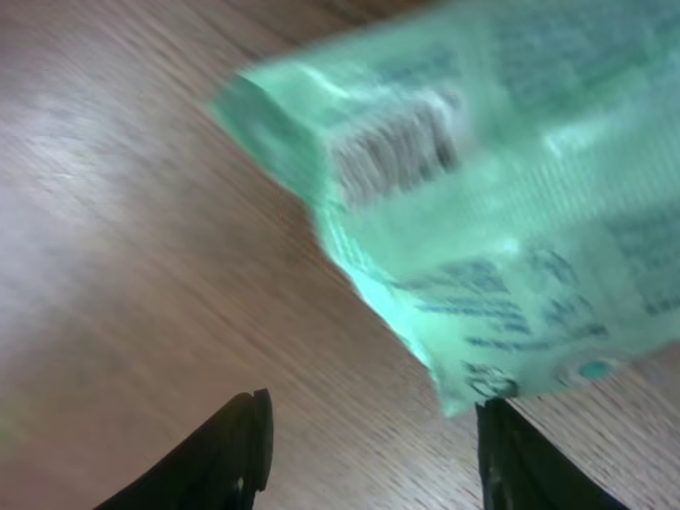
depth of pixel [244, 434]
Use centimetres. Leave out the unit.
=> 8.5
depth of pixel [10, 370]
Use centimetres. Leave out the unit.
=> 16.8
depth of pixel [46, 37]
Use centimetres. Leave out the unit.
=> 11.9
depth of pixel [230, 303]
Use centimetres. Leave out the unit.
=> 12.8
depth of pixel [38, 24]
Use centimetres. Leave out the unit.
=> 11.8
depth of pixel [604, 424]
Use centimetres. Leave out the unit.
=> 10.6
